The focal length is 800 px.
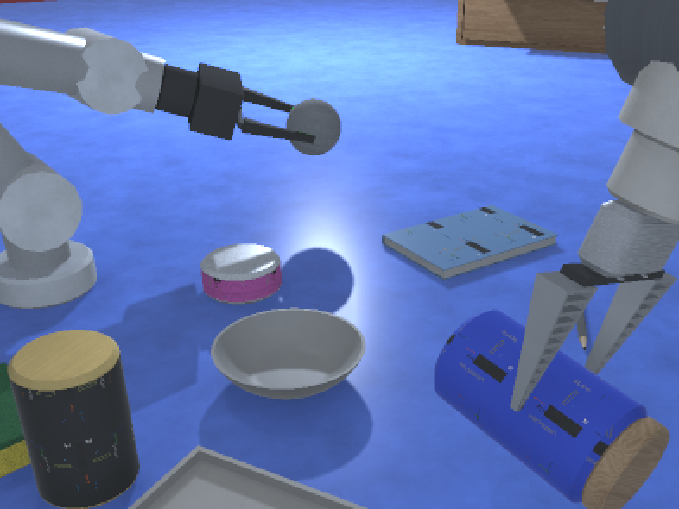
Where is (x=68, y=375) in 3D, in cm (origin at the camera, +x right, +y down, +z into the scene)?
(-17.7, 7.9, 51.4)

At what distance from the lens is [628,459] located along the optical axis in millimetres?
460

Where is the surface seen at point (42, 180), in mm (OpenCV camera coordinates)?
(-293, -72, 788)

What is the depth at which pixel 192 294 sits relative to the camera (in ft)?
2.798

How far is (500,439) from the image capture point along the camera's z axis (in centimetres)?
51.9

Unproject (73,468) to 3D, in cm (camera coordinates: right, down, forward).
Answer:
(-18.2, 14.7, 53.4)

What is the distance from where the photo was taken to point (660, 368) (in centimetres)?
70.8

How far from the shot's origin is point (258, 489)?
0.567 metres

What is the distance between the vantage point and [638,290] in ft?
1.724

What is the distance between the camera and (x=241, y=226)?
1020mm

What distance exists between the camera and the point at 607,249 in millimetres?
457

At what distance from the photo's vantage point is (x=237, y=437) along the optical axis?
627mm
